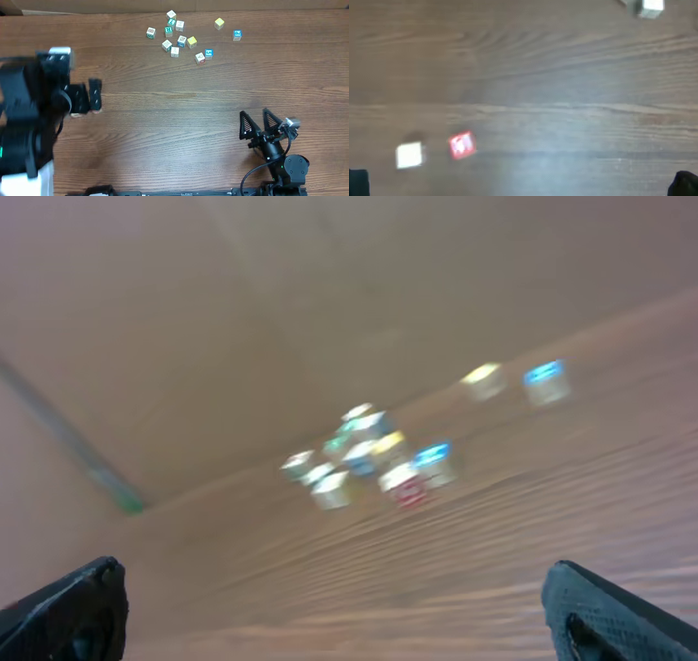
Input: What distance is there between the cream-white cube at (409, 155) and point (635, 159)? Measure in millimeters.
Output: I get 315 millimeters.
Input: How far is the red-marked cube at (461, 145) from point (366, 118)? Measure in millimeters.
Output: My estimate is 160 millimeters.
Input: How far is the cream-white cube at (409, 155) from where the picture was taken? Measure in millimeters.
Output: 409 millimeters.
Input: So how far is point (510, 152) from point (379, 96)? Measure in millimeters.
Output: About 218 millimeters apart.
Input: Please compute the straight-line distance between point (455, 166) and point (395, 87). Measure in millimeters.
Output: About 155 millimeters.
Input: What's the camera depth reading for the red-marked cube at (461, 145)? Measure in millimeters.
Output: Looks like 415 millimeters.
